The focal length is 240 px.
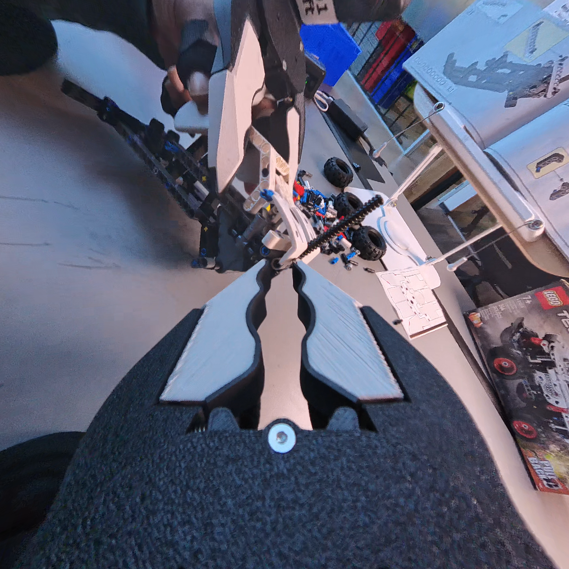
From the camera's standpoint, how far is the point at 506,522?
0.044 m

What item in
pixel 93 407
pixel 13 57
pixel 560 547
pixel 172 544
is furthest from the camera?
pixel 560 547

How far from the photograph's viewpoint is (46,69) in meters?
0.221

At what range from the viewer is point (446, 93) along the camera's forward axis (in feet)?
1.046

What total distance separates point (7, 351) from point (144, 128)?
0.176 m

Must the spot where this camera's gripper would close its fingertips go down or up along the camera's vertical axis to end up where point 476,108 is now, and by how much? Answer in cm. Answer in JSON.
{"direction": "up", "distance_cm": 20.5}

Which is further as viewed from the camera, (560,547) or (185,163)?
(560,547)

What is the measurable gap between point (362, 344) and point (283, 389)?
141mm

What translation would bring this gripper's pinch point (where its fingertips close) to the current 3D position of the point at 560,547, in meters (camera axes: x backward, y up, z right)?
(-0.141, -0.338, 0.339)

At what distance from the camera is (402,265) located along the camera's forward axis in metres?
0.408

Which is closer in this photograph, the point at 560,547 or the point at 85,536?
the point at 85,536

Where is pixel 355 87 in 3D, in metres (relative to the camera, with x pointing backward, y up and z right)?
(-4.019, 3.320, 1.190)

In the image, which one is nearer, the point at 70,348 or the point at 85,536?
the point at 85,536

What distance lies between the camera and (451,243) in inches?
113.77

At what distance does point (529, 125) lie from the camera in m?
0.273

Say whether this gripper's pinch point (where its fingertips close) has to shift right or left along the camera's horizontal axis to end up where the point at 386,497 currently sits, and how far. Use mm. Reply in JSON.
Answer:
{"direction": "right", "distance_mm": 19}

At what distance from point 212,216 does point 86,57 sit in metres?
0.268

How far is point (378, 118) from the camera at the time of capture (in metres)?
3.851

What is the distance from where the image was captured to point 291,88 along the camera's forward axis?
0.189m

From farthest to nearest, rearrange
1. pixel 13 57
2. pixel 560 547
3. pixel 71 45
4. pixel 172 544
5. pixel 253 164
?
pixel 560 547, pixel 71 45, pixel 13 57, pixel 253 164, pixel 172 544

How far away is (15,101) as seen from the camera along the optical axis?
19.2cm

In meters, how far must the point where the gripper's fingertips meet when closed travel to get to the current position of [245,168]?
0.078

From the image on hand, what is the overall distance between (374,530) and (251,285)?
0.280 feet

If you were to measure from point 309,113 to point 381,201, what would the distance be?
0.496 meters

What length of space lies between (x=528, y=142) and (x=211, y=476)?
1.360 ft

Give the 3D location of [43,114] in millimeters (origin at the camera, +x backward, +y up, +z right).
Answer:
(-199, 142, -201)

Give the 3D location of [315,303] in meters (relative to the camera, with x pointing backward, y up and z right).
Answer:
(-0.098, -0.008, 0.013)
